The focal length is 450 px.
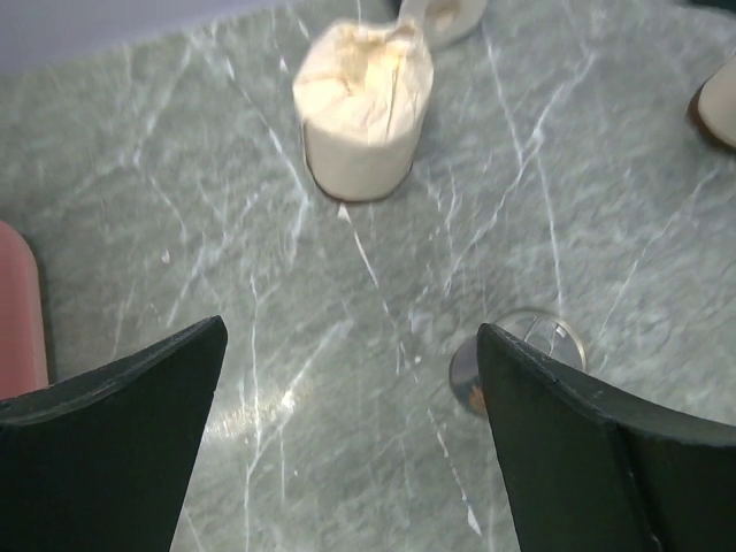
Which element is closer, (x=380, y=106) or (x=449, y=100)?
(x=380, y=106)

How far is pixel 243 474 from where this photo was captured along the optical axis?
0.375m

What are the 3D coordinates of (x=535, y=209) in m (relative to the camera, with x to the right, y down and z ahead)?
(0.174, -0.071, 0.463)

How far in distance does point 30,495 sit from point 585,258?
470mm

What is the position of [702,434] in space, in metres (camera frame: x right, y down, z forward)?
(0.048, 0.022, 0.064)

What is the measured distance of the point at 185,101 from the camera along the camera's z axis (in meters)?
0.487

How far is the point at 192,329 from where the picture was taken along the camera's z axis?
13.1 cm

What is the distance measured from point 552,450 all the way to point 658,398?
0.400 m

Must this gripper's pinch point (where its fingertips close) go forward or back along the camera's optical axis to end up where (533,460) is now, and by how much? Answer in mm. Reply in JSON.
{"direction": "back", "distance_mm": 50}

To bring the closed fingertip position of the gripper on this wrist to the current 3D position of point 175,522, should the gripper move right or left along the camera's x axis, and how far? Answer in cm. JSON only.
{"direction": "left", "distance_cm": 4.4}

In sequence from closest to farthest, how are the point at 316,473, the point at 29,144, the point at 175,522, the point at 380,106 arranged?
1. the point at 175,522
2. the point at 380,106
3. the point at 316,473
4. the point at 29,144

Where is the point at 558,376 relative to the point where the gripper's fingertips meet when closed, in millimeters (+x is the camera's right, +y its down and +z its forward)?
(48, 4, -52)

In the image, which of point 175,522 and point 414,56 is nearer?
point 175,522

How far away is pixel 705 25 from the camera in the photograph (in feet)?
1.816

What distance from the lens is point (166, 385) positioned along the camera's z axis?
10.9 cm

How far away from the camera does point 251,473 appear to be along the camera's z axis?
0.375m

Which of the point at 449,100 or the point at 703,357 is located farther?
the point at 449,100

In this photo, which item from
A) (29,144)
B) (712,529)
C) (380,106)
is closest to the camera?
(712,529)

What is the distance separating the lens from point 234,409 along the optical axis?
0.390m

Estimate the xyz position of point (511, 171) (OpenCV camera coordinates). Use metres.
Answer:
(0.153, -0.113, 0.476)

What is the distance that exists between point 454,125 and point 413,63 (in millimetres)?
147

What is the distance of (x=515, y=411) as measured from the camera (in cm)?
11.0

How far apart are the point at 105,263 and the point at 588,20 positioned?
2.026 ft

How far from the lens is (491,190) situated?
46.8 cm

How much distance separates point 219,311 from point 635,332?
0.394 m

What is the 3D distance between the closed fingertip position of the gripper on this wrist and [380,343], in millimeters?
268

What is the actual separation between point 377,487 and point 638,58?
0.564m
